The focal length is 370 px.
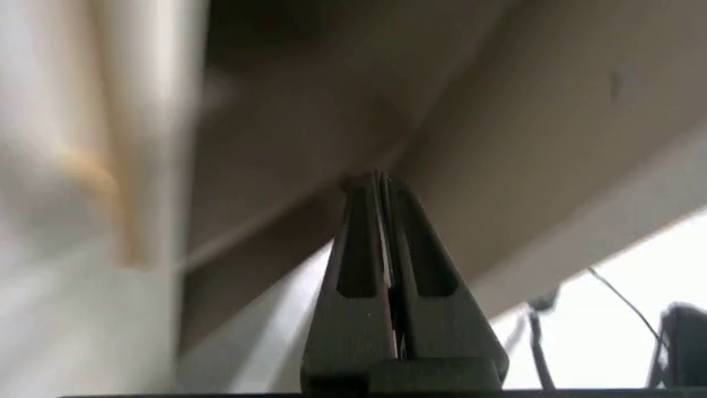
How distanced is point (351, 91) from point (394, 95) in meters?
0.060

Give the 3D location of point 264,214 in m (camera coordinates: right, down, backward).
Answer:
(-0.086, 0.015, -0.356)

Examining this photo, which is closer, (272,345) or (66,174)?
(66,174)

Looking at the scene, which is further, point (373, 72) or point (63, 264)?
point (373, 72)

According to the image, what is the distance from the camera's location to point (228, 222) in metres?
0.333

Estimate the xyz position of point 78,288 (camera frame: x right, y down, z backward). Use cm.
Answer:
(-14.1, 4.6, -18.5)

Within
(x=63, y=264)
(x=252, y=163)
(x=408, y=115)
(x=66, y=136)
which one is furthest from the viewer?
(x=408, y=115)

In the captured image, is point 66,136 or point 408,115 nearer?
point 66,136

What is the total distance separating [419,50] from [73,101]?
0.424 meters

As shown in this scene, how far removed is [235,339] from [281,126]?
405 mm

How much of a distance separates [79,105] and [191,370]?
0.590 m

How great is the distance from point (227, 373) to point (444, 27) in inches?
23.85

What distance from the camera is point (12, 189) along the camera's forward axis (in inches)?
4.51

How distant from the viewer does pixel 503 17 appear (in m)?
0.394

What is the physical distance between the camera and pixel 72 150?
0.122 meters

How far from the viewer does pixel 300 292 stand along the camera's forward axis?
740 millimetres

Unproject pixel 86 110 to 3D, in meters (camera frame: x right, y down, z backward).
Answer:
(-0.084, -0.028, -0.115)

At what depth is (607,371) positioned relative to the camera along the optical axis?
988mm

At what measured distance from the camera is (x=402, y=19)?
0.462 m

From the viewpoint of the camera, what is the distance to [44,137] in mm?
110

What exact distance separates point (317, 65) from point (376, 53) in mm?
85

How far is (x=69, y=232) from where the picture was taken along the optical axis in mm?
150

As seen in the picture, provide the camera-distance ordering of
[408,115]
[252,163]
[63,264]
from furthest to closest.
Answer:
[408,115] → [252,163] → [63,264]
